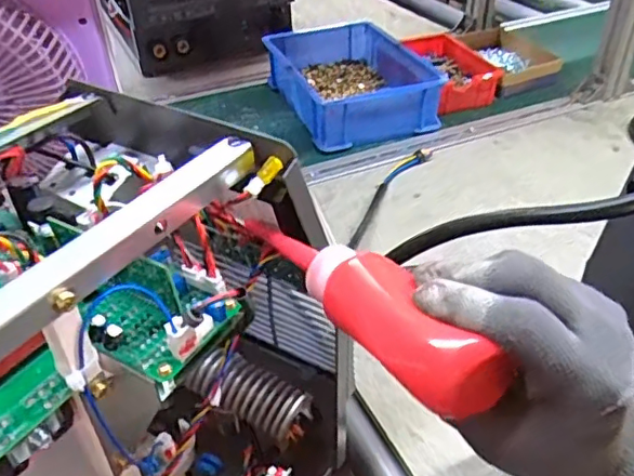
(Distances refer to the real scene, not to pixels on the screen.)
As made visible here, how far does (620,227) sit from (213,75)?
900mm

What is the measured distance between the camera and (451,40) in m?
1.07

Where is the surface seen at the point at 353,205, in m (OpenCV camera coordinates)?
(0.047, -0.043, 0.786)

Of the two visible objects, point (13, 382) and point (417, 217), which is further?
point (417, 217)

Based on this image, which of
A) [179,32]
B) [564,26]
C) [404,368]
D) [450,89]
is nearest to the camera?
[404,368]

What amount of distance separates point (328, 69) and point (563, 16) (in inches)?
26.04

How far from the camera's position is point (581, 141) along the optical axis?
2.901 ft

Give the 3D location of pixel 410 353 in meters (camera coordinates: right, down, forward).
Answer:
(0.037, 0.046, 0.239)

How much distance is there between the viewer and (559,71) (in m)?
1.04

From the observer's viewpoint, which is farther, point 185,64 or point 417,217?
point 185,64

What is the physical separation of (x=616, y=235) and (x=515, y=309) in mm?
194

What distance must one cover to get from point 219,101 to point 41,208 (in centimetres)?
75.3

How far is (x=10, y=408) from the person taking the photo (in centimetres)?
24.3

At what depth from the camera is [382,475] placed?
502 millimetres

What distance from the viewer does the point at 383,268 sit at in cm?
27.8

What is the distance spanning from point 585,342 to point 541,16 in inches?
55.73

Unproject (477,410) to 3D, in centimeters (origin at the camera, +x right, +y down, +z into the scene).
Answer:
(6.6, 7.1, 24.9)

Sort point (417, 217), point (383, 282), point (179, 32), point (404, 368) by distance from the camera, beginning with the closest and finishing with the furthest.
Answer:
point (404, 368), point (383, 282), point (417, 217), point (179, 32)

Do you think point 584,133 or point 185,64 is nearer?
point 584,133

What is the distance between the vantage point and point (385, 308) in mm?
254

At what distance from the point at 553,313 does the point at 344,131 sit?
26.89 inches

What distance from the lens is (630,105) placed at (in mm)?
1012

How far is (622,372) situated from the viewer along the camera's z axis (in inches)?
8.95
